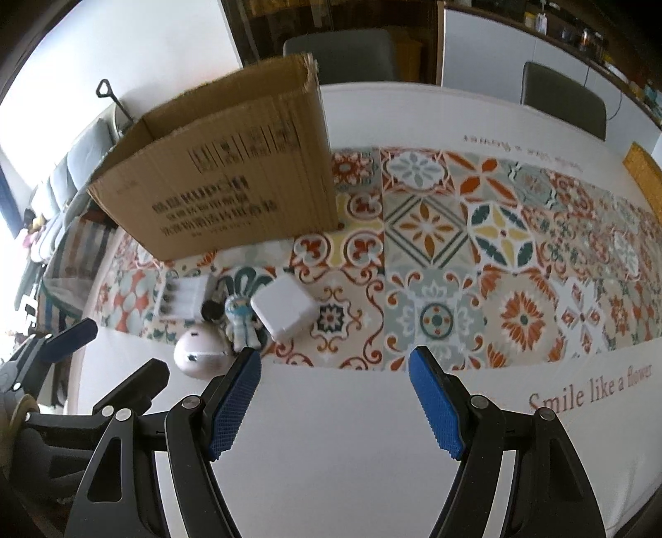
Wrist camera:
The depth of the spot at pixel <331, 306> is 224 millimetres.
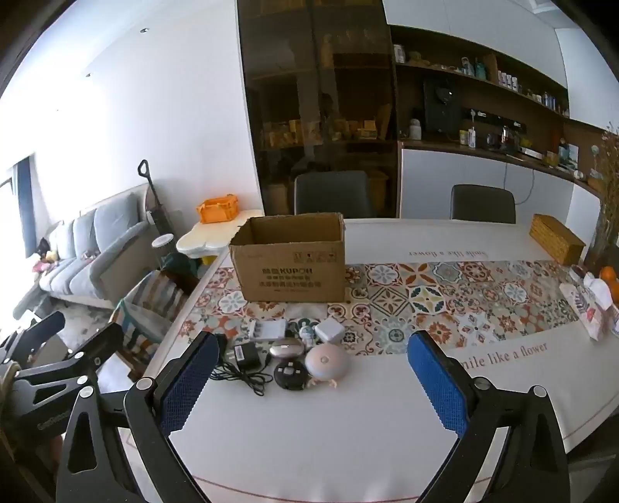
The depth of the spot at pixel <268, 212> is 1540 millimetres.
